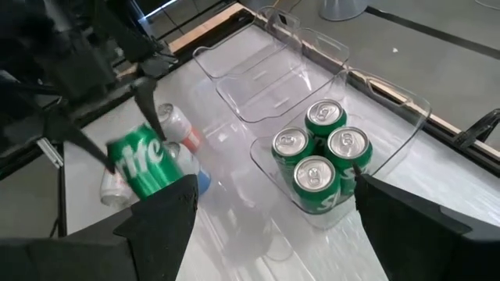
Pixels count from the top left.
finger-to-silver-topped can at (349, 148) gap ... 26.6 cm.
end effector tip to the green can at (148, 168) distance ... 23.8 cm.
